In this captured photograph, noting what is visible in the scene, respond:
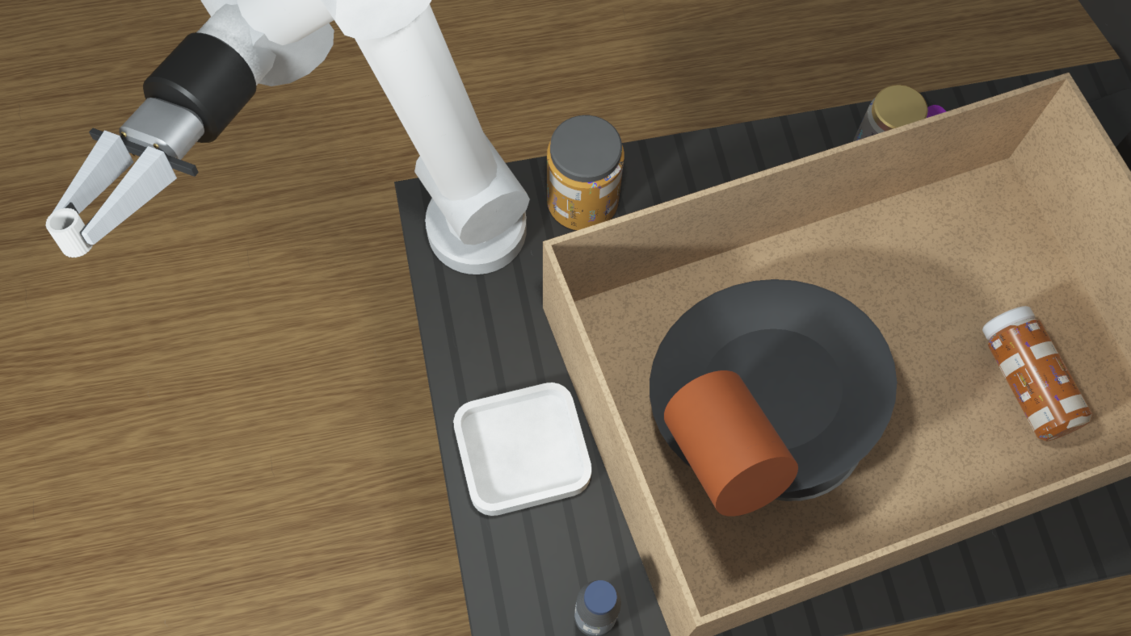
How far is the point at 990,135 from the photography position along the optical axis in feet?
4.359

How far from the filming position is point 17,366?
6.342 feet

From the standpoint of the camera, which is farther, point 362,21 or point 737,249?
point 737,249

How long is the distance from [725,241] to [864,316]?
0.187 metres

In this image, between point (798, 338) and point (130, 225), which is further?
point (130, 225)

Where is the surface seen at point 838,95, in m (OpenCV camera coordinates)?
(0.502, -0.409, 2.160)

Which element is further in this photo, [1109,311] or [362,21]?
[1109,311]

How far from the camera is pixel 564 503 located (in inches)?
49.13

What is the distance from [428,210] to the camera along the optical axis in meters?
1.340

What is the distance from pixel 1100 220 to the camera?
1.283m

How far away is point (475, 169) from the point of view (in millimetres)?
1170

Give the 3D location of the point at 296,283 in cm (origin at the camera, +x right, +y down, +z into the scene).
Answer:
(-45.7, -5.8, 199.8)

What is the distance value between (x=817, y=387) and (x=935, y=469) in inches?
6.88

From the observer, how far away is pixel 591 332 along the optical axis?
1.320 metres

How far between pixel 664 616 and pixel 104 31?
161.1 centimetres

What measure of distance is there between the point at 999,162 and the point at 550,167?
554mm

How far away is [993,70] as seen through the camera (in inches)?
86.10
